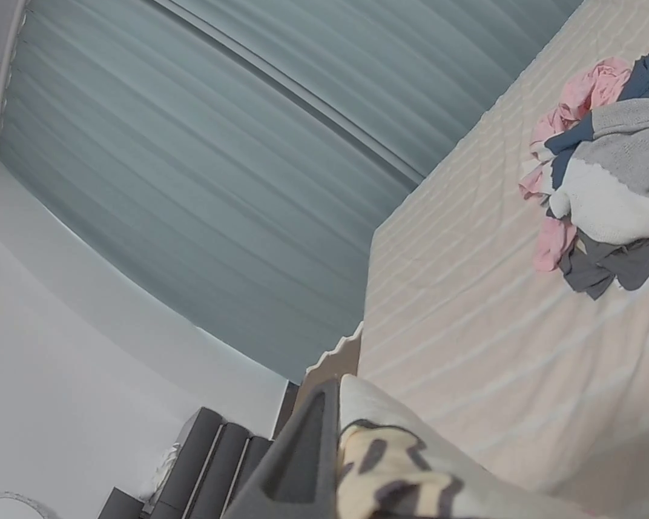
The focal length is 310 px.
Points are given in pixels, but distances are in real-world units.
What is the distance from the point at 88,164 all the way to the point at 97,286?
0.771 metres

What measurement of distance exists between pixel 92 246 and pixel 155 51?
136.7 cm

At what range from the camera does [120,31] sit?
116.0 cm

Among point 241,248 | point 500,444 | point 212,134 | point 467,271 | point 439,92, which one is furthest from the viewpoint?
point 241,248

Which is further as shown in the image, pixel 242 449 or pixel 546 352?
pixel 242 449

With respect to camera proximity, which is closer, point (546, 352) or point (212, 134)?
point (546, 352)

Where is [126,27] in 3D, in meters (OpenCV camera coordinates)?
(-1.015, -1.122, 1.146)

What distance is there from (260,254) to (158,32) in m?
1.270

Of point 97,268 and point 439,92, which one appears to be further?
point 97,268

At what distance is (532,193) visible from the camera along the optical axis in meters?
0.540

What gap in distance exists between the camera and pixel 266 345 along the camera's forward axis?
2101mm

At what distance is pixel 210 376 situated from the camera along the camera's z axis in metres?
1.932

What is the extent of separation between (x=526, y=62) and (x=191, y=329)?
242.1 centimetres

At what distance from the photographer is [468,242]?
66.6 cm

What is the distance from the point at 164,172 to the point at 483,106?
1626mm

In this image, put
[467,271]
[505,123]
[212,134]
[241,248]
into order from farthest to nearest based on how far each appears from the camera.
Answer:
1. [241,248]
2. [212,134]
3. [505,123]
4. [467,271]

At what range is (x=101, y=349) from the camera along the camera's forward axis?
1.679m

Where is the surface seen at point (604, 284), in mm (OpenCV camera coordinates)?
(356, 44, 317)

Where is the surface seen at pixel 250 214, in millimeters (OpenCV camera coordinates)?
(-387, -231, 1613)

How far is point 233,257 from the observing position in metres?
1.769

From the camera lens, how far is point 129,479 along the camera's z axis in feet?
4.762

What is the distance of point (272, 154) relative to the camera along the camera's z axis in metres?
1.420

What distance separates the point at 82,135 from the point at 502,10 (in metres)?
2.278
